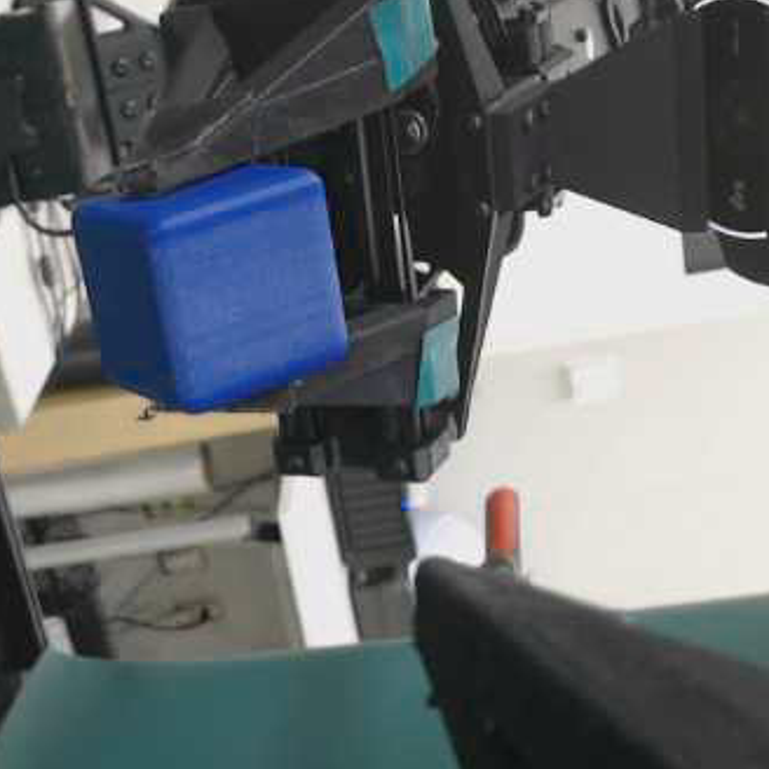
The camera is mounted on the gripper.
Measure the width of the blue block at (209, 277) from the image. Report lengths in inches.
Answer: 1.9 in
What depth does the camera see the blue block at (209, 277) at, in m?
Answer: 0.284 m
